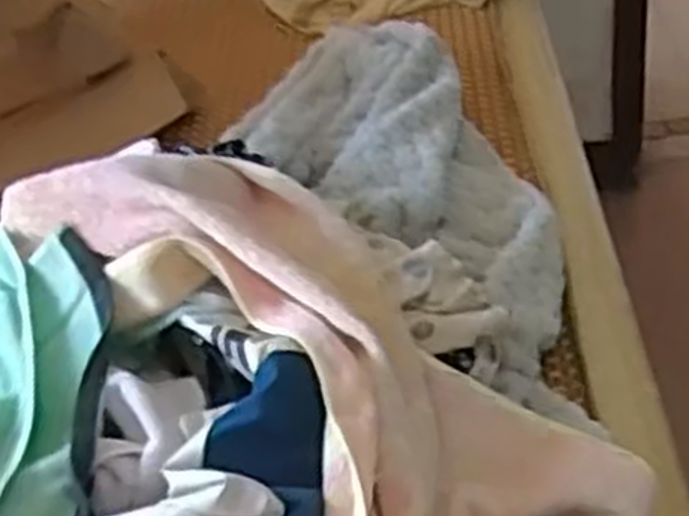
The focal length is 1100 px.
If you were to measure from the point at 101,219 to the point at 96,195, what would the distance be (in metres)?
0.018

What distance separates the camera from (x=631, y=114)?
6.244 ft

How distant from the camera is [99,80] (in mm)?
1141

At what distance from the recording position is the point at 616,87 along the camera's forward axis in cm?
188.6

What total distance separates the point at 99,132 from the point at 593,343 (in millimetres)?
570

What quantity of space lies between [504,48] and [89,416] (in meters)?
0.701

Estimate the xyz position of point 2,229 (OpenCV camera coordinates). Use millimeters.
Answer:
(-251, -21, 826)

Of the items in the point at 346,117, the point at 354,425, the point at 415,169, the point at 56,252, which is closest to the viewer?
the point at 354,425

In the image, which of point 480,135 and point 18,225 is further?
point 480,135

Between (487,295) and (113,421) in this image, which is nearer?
(113,421)

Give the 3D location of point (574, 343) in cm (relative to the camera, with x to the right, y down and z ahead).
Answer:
(18.2, 6.7, 86.3)

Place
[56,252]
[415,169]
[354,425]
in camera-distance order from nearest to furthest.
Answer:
[354,425]
[56,252]
[415,169]

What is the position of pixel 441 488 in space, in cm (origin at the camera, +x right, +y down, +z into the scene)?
(6.1, 14.4, 69.0)

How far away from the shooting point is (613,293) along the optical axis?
911 mm

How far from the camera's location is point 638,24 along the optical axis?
1850mm

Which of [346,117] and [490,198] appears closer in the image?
[490,198]

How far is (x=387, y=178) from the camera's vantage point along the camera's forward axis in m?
0.932

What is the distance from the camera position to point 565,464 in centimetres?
70.8

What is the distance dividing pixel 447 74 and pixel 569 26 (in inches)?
31.81

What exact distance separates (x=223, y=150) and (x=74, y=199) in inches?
5.32

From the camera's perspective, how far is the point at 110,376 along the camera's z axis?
728mm

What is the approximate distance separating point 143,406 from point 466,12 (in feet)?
2.430

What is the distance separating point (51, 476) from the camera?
66.8 centimetres
